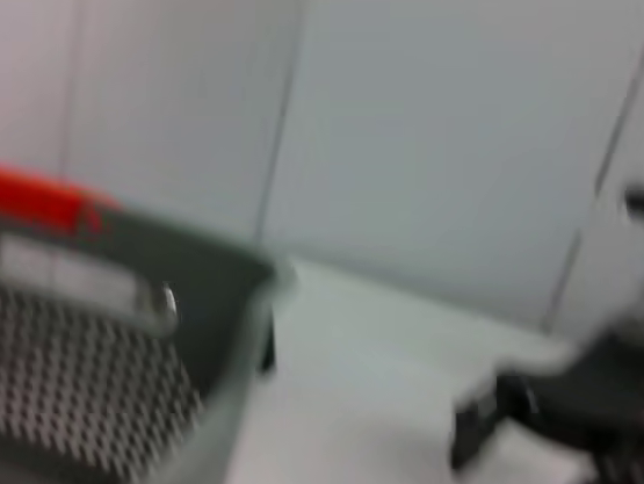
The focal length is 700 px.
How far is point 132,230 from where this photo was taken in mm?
366

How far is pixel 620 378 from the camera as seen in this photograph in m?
0.363

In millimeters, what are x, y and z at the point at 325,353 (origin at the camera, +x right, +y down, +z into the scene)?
(3, 102, 644)

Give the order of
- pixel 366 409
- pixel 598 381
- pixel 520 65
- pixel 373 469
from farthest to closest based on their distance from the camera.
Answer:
pixel 520 65
pixel 366 409
pixel 373 469
pixel 598 381

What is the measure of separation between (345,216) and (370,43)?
0.215m

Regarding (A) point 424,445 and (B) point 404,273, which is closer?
(A) point 424,445

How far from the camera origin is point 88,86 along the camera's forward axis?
1.803 feet

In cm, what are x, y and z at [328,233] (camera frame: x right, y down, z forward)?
(0.9, -1.1, 92.2)

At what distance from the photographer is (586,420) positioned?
0.332 m

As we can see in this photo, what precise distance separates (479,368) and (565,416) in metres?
0.349

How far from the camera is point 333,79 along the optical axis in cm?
86.3

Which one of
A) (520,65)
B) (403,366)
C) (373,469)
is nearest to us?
(373,469)

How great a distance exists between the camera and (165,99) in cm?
65.5

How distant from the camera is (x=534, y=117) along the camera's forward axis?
81.4cm

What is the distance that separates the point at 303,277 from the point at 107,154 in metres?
0.285

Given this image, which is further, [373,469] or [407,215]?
[407,215]

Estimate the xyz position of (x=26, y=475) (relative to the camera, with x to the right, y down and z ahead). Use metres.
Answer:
(-0.173, 0.137, 0.416)

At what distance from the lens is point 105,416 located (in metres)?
0.398

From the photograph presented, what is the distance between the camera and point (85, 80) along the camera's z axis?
54.5 cm

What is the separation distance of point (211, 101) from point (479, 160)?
1.063 feet

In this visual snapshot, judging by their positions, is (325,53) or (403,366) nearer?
(403,366)

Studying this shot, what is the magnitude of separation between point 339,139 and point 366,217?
104mm

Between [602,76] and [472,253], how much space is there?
0.249 metres
